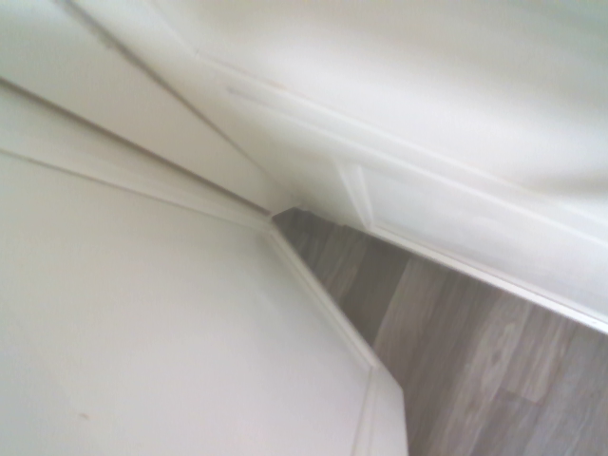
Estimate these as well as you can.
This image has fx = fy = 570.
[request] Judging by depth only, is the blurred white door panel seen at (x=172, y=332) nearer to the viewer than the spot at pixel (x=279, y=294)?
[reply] yes
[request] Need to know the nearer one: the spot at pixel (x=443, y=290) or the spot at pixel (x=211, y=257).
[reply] the spot at pixel (x=211, y=257)
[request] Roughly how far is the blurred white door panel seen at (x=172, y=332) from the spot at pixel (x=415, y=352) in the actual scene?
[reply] 646 mm
